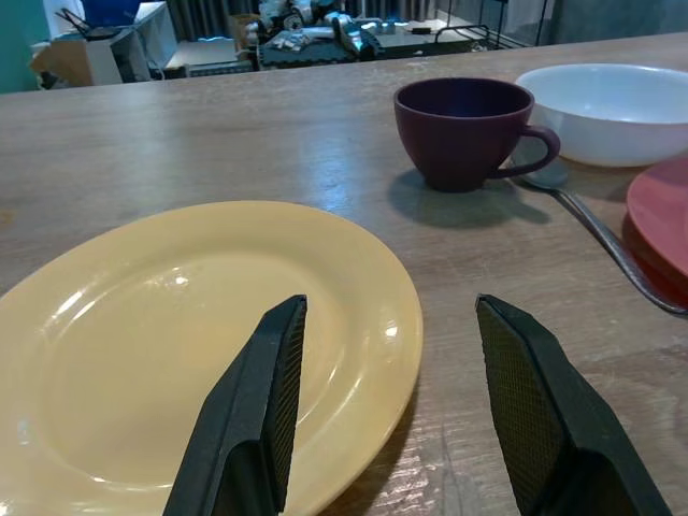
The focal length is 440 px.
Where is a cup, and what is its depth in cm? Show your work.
Location: (443, 139)
Opposite edges: (406, 148), (532, 108)
Span in pixels = √((532 - 406)² + (148 - 108)²) = 132 px
True span ≈ 8.3 cm
Distance = focal length × true span / span in pixels = 440 × 8.3 / 132 = 27.7 cm
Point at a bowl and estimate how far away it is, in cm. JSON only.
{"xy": [639, 113], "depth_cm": 38.4}
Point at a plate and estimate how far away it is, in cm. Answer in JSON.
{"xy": [123, 332], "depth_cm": 21.2}
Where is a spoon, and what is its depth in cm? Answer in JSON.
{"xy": [550, 180], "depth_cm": 31.6}
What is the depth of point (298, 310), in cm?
9.9
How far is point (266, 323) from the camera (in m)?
0.092
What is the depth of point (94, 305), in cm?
22.5
